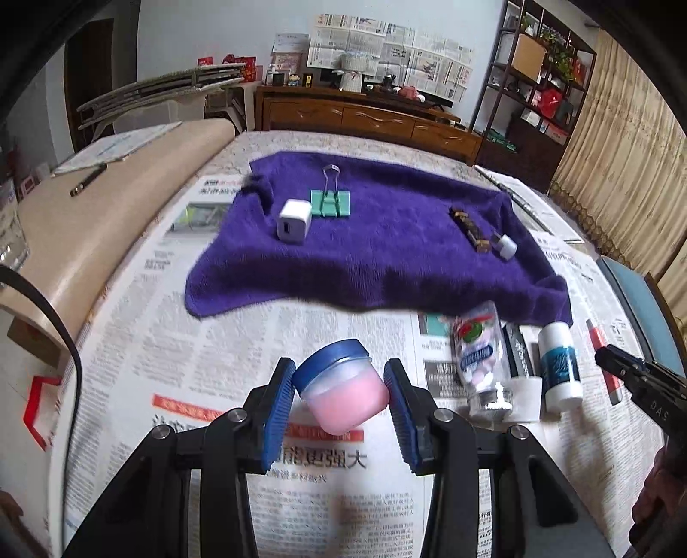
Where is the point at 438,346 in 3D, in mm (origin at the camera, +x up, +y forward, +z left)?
(-36, 187, -75)

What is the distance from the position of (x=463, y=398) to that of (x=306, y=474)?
0.116 metres

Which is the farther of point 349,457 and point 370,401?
point 349,457

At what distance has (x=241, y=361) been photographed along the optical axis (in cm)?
16.0

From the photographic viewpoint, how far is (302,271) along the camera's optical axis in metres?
0.181

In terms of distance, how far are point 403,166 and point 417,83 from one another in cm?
196.3

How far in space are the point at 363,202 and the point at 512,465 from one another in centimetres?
29.0

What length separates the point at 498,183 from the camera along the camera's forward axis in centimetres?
46.2

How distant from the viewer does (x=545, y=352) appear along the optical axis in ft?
0.568

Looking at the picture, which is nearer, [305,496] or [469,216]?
[305,496]

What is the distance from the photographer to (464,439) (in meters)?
0.061

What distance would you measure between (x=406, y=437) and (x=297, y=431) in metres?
0.085

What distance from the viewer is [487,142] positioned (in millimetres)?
1730

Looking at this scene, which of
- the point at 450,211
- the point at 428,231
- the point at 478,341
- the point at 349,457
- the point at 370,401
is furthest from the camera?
the point at 450,211

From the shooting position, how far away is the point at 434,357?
18.1 cm

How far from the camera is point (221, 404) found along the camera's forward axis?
13.9 centimetres

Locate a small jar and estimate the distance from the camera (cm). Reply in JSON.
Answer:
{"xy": [344, 386], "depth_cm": 10.2}

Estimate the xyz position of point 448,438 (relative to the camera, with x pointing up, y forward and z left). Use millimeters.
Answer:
(-39, 62, -31)

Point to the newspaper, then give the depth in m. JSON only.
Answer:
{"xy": [172, 344], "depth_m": 0.157}
